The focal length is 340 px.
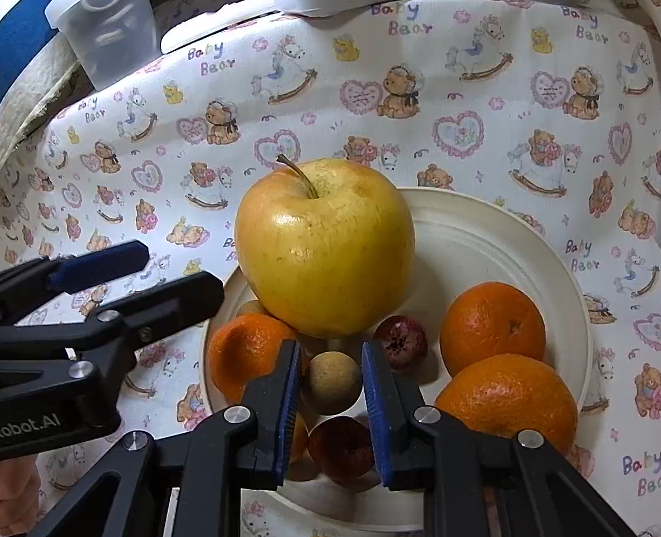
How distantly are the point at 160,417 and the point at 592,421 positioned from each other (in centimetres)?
23.8

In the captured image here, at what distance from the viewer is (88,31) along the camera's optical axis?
0.591 ft

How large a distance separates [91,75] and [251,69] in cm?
17.2

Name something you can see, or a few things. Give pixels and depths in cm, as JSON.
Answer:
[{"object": "white plate", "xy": [527, 242], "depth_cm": 17.4}, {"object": "small round brown fruit", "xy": [332, 381], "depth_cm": 11.0}, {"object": "small dark red fruit", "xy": [340, 448], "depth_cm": 12.0}]

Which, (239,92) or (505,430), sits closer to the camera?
(505,430)

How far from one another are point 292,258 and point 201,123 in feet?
0.554

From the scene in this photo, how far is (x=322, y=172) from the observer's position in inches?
6.39

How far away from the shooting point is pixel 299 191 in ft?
0.511

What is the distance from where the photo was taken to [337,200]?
14.2 cm

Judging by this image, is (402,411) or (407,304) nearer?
(402,411)

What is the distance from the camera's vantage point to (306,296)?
13.9cm

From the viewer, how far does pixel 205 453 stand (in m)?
0.062

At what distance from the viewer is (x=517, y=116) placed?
18.8cm

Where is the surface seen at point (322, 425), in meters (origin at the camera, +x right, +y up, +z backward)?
(-0.003, -0.064, -0.128)

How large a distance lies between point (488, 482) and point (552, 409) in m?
0.033

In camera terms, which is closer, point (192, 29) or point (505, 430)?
point (505, 430)

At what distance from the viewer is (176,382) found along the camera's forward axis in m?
0.185

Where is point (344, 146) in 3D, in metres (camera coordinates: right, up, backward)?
(0.010, 0.088, -0.235)
